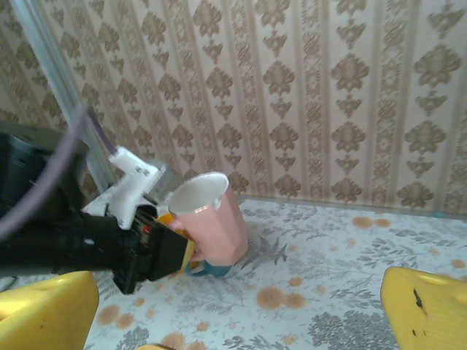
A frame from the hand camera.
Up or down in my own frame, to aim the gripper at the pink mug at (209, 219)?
To aim directly at the pink mug at (209, 219), the end effector must shift, in its own frame, down.
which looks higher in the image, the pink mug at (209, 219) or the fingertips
In the image, the pink mug at (209, 219) appears higher than the fingertips.
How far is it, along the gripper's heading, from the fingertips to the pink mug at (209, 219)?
The approach-axis offset between the TCP and the pink mug at (209, 219) is 8.4 inches.
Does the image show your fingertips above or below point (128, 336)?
In the image, the fingertips are above point (128, 336).
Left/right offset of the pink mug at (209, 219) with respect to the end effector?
The lateral offset of the pink mug at (209, 219) from the gripper fingertips is 1.2 inches left.
